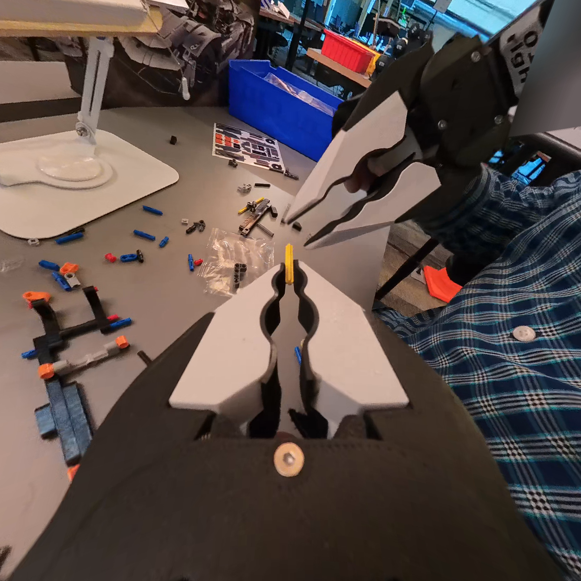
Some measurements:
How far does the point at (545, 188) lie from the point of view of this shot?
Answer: about 0.287 meters
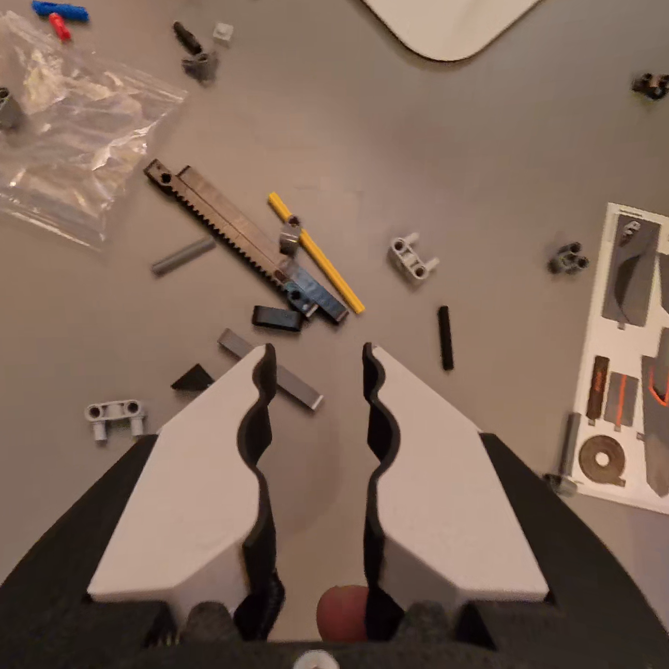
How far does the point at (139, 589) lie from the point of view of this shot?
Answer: about 0.056 meters
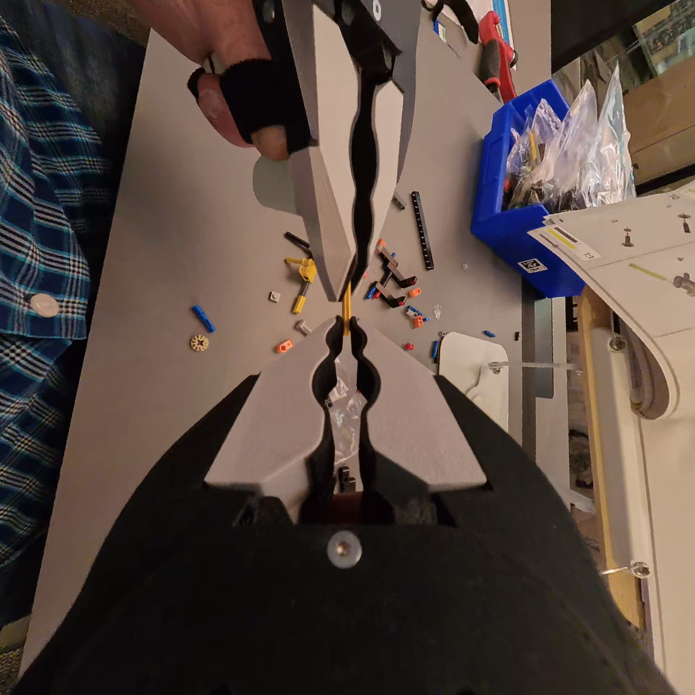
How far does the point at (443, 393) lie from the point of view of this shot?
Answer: about 0.088 meters
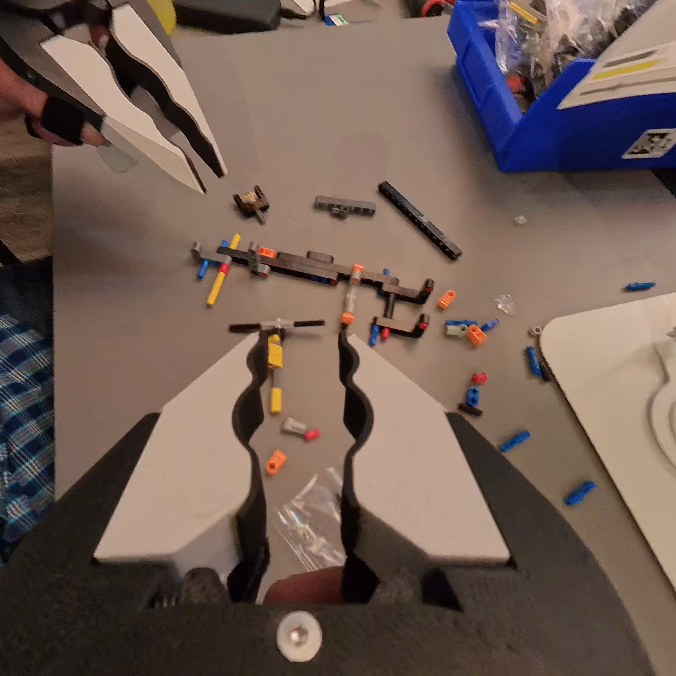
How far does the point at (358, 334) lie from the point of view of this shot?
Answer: about 0.300 meters
